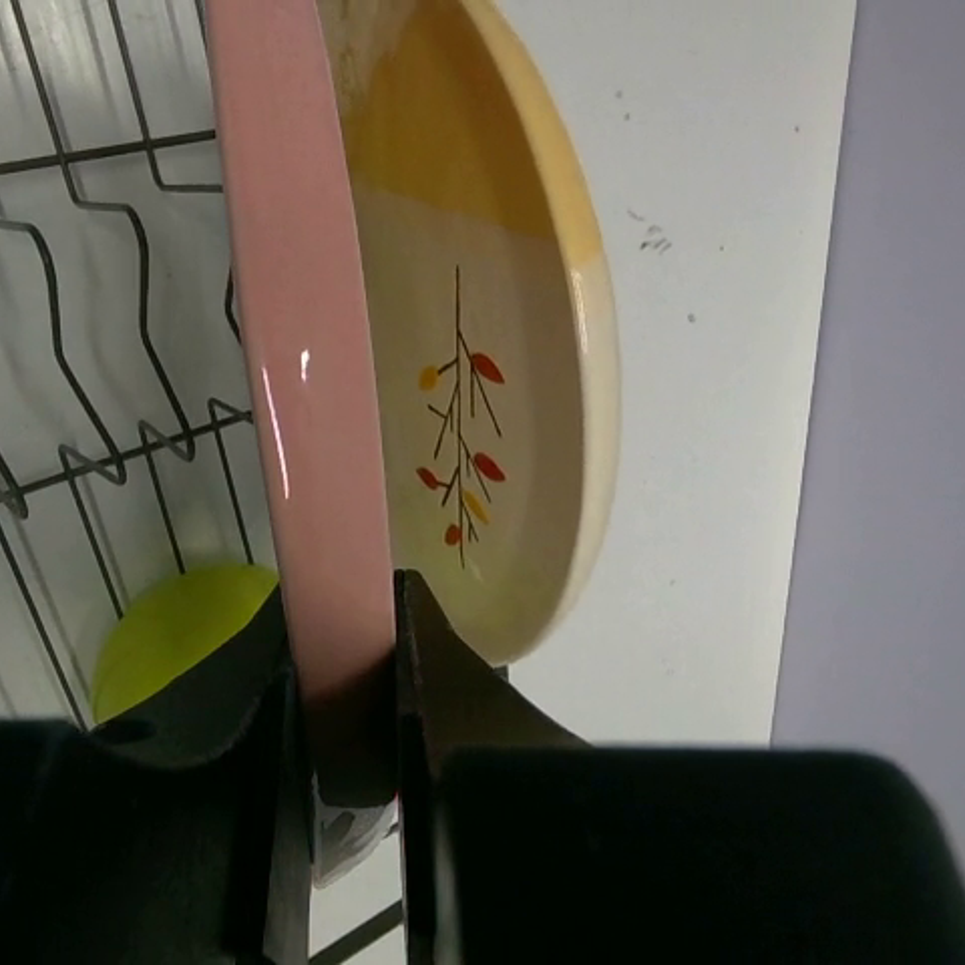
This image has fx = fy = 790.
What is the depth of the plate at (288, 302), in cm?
9.6
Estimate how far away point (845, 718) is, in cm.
65.0
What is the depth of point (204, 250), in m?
0.32
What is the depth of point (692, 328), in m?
0.49
